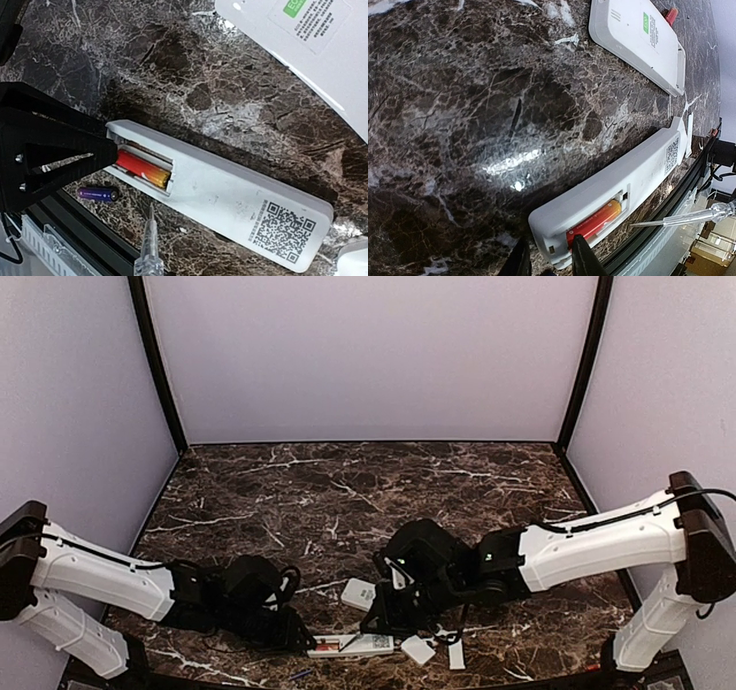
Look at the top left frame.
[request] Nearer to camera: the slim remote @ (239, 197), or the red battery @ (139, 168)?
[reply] slim remote
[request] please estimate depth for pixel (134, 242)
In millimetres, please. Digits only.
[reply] 217
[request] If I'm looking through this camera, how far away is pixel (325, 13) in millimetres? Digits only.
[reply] 111
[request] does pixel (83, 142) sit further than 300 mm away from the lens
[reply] No
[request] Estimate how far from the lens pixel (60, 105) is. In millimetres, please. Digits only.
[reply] 182
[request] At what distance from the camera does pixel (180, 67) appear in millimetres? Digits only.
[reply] 175
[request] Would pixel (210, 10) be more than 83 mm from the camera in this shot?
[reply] Yes
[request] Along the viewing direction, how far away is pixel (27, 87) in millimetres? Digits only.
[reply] 174
